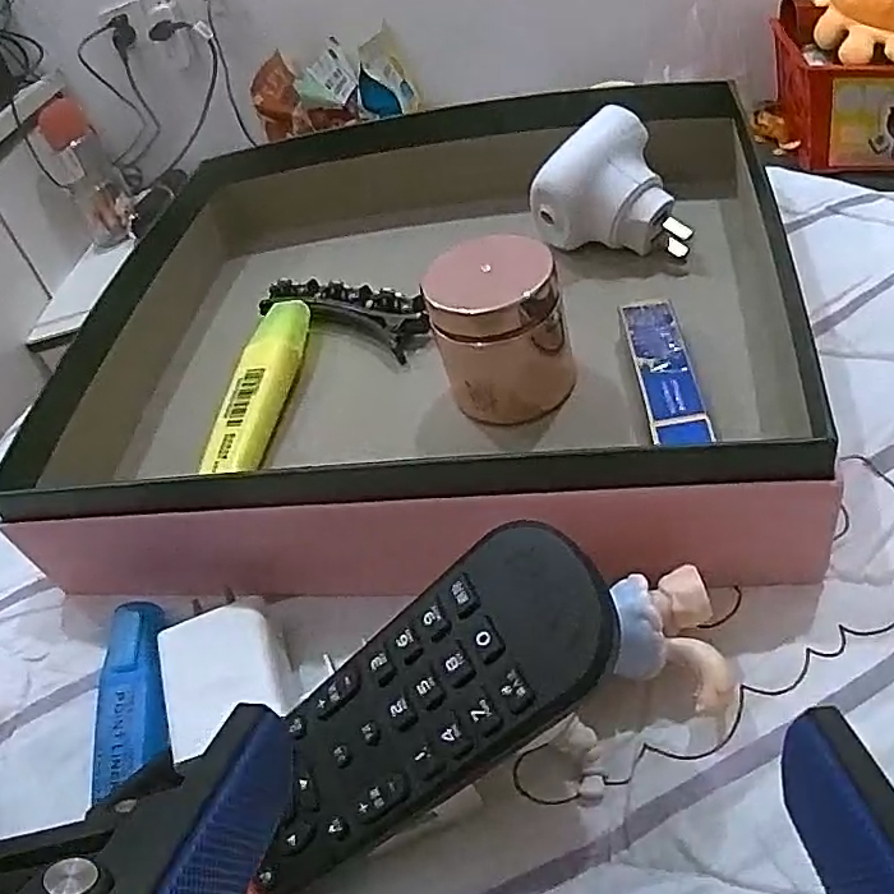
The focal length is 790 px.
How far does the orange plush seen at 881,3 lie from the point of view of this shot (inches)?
30 inches.
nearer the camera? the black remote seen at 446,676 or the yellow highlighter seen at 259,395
The black remote.
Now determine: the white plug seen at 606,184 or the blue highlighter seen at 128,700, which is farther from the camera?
The white plug.
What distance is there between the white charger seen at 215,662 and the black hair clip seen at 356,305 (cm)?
17 centimeters.
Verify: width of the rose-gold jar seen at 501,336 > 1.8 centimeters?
Yep.
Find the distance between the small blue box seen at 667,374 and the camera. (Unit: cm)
26 centimeters.
